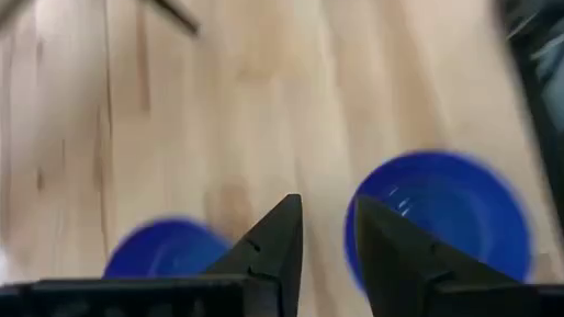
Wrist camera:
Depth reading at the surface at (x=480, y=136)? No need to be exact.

approximately 12 inches

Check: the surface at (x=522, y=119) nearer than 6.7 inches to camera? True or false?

false

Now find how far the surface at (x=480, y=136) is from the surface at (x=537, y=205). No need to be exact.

approximately 3 inches

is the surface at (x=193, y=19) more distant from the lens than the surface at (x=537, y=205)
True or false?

true

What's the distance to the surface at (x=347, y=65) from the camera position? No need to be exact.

approximately 13 inches

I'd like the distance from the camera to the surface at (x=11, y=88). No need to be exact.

approximately 16 inches

